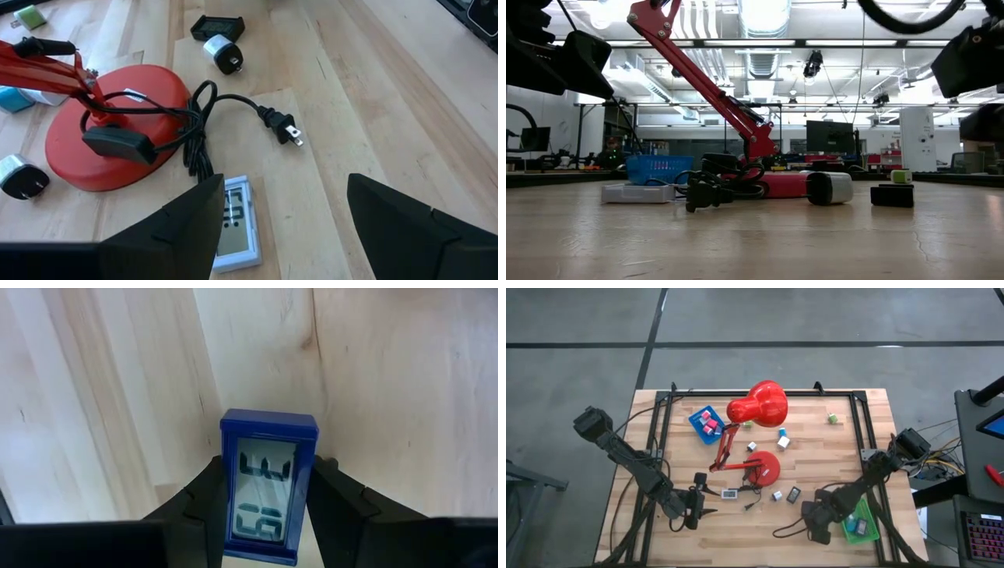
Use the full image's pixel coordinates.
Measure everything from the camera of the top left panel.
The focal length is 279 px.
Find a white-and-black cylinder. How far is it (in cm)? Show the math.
Location: (221, 51)
Edge pixels: (211, 38), (238, 69)
Size in the image = √((238 − 211)² + (69 − 38)²) = 41 px
Physical size ≈ 4.6 cm
Depth = focal length × physical size / size in the image = 279 × 4.6 / 41 = 31.3 cm
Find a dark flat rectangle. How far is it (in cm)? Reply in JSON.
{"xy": [217, 24], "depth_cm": 35.0}
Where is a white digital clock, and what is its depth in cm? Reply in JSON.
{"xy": [235, 221], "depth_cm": 19.3}
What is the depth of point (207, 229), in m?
0.082
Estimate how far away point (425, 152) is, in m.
0.208
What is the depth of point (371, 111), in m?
0.240
